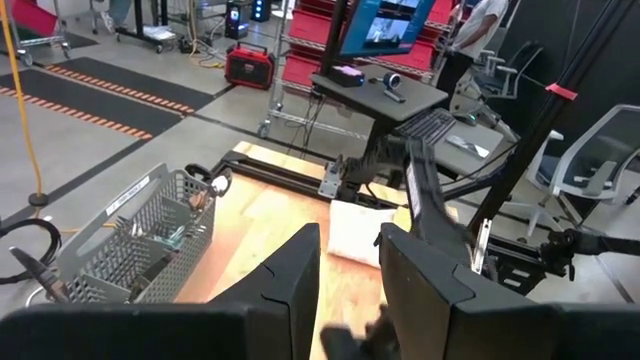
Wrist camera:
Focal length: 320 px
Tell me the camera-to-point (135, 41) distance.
12.6 ft.

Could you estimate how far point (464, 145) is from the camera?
4.3 ft.

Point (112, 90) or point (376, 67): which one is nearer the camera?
Point (376, 67).

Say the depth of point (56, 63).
9.7 ft.

